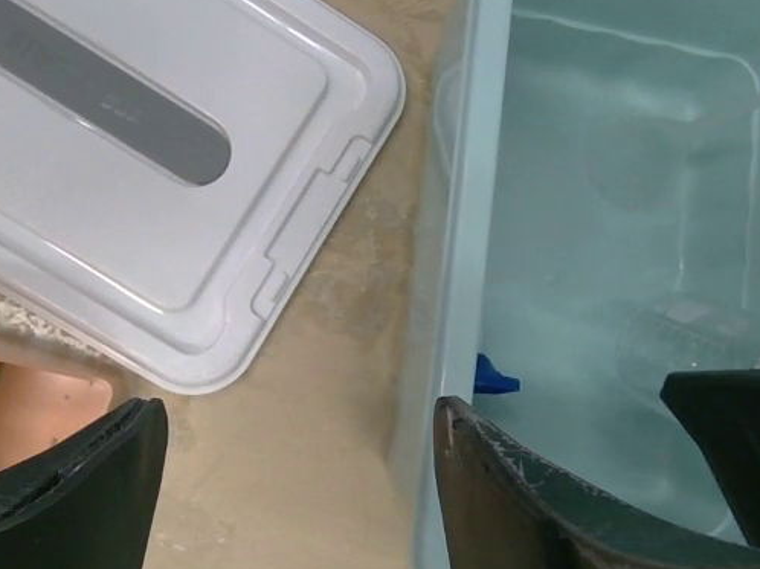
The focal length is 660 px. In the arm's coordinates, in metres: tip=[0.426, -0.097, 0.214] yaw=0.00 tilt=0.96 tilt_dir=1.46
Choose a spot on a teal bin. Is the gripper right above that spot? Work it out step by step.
Teal bin: pixel (696, 185)
Spot straight below the gripper: (253, 393)
Error right in the picture ≈ 0.253 m
Error up in the picture ≈ 0.120 m
Picture right, in the arm's axes = (cos(yaw), sin(yaw)) = (cos(0.00), sin(0.00)) = (1.000, 0.000)
Picture up, in the arm's axes = (-sin(yaw), cos(yaw)) = (0.000, 1.000)
Move = error right × picture right + error up × picture up = 0.253 × (1.000, 0.000) + 0.120 × (0.000, 1.000) = (0.253, 0.120) m
New position = tip + move = (0.426, -0.097) + (0.253, 0.120) = (0.679, 0.023) m
Distance to move = √(0.253² + 0.120²) = 0.280 m
Lined up (within 0.02 m)? 0.280 ≥ 0.02, so no
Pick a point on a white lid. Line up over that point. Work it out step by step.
White lid: pixel (81, 98)
Spot straight below the gripper: (253, 393)
Error right in the picture ≈ -0.088 m
Error up in the picture ≈ 0.144 m
Picture right, in the arm's axes = (cos(yaw), sin(yaw)) = (cos(0.00), sin(0.00)) = (1.000, 0.000)
Picture up, in the arm's axes = (-sin(yaw), cos(yaw)) = (0.000, 1.000)
Move = error right × picture right + error up × picture up = -0.088 × (1.000, 0.000) + 0.144 × (0.000, 1.000) = (-0.088, 0.144) m
New position = tip + move = (0.426, -0.097) + (-0.088, 0.144) = (0.338, 0.047) m
Distance to move = √((-0.088)² + 0.144²) = 0.169 m
Lined up before the move (within 0.02 m)? 0.169 ≥ 0.02, so no
